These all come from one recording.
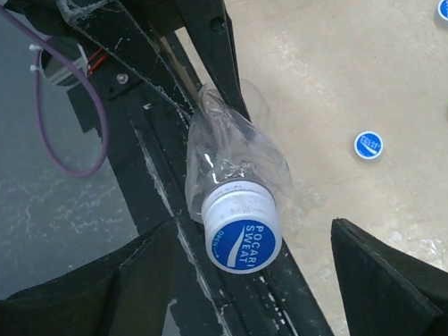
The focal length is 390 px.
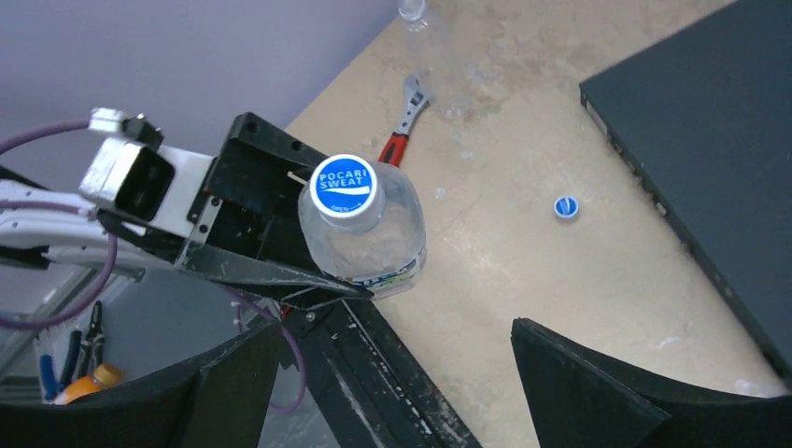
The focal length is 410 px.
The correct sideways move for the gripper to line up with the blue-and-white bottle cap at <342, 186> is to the left.
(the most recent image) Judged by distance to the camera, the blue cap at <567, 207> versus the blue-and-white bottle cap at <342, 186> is farther.
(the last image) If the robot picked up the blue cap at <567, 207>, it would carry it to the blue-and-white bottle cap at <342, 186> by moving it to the left in the frame.
